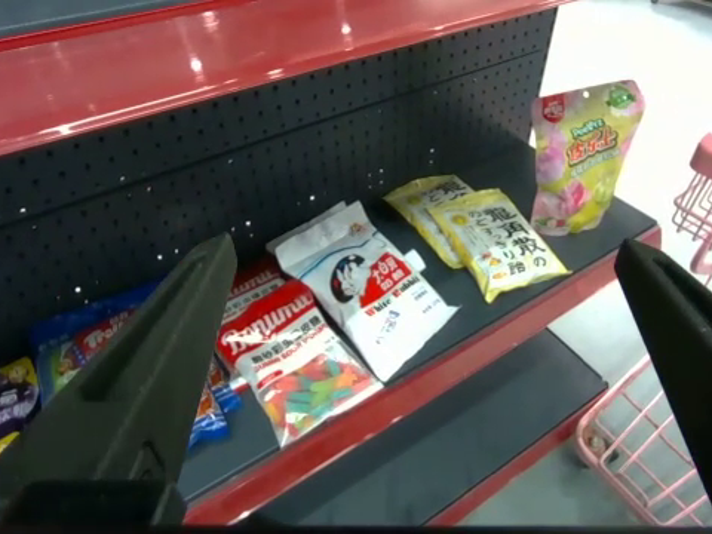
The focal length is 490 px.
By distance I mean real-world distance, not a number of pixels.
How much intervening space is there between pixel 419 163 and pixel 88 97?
1.974 feet

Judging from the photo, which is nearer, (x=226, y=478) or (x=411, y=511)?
(x=226, y=478)

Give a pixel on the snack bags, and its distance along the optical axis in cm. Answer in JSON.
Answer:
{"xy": [362, 303], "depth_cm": 57.9}

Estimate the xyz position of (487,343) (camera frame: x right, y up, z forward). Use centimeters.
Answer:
(16.2, -9.5, 59.6)

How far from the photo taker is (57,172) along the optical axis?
518 millimetres

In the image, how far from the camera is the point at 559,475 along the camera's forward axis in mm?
909

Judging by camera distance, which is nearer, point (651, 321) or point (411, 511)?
point (651, 321)

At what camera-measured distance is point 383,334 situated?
564mm

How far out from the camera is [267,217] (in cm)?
68.2

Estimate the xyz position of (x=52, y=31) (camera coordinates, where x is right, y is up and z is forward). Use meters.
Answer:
(-0.120, 0.093, 0.205)

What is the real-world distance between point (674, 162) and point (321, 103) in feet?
5.783

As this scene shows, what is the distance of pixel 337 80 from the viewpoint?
24.41 inches

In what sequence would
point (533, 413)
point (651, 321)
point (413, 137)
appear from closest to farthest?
point (651, 321) → point (413, 137) → point (533, 413)

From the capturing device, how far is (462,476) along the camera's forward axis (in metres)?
0.825

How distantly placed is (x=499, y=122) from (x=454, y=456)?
1.907 ft

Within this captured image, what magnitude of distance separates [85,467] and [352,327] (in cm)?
50.0

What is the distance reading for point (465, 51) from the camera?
0.699 meters

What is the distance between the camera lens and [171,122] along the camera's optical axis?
54.7 centimetres
